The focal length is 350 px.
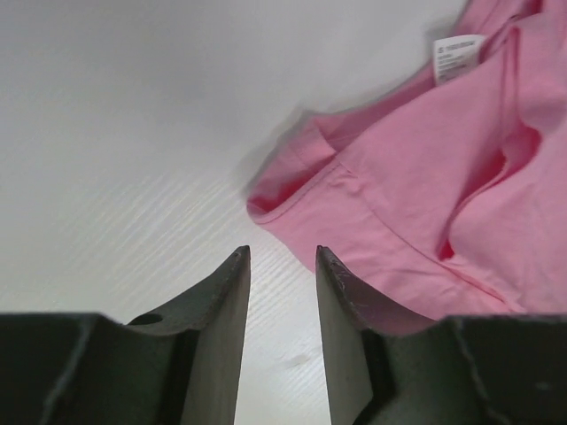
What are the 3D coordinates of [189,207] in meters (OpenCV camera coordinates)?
(-0.056, -0.004, 0.198)

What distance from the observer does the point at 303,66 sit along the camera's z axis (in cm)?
19.0

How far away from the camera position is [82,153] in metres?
0.177

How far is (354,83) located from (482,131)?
93 millimetres

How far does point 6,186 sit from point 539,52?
315mm

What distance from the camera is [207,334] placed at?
0.072 m

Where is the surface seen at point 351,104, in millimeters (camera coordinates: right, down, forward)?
(38, -65, 201)

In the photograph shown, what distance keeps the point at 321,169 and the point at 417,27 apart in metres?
0.098

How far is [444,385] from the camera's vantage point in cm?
3.9

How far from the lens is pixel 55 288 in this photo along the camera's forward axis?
0.194 meters

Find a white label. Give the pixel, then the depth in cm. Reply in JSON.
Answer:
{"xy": [456, 55], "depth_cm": 19.9}

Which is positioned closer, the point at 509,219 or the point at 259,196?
the point at 259,196

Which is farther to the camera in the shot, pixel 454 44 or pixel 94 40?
pixel 454 44

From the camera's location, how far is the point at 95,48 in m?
0.165

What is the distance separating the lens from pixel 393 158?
21.5 centimetres

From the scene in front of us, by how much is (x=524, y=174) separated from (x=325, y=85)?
16.2 centimetres

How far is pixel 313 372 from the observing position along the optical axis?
256 millimetres

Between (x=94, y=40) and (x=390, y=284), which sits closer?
(x=94, y=40)
